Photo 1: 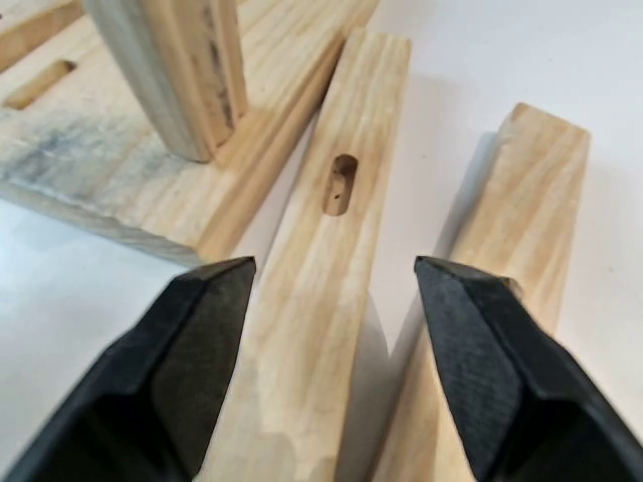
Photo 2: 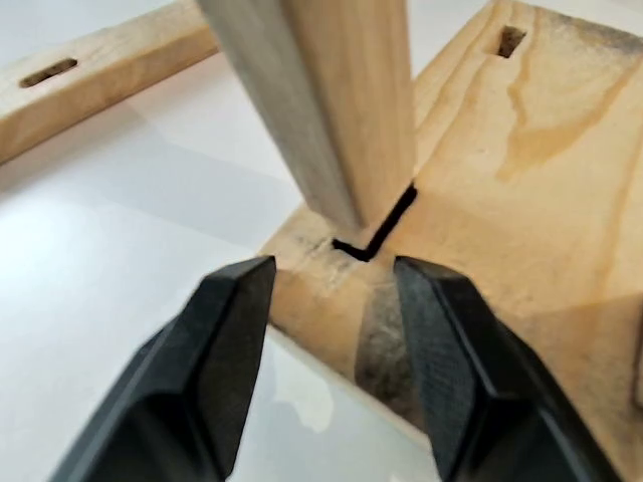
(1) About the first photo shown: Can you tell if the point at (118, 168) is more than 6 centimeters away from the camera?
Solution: yes
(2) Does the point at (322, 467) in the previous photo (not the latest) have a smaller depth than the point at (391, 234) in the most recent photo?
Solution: yes
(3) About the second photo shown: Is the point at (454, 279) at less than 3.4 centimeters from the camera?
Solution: no
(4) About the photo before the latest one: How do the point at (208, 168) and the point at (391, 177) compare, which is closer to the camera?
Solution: the point at (208, 168)
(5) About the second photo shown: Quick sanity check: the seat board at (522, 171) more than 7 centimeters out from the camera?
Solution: yes
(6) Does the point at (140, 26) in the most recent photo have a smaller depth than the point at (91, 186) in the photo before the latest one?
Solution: no
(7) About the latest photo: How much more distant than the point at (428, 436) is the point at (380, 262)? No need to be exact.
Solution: 3 centimeters
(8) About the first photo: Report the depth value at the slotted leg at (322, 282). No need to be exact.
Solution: 11 centimeters
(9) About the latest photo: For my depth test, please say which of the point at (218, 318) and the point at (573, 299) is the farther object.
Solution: the point at (573, 299)
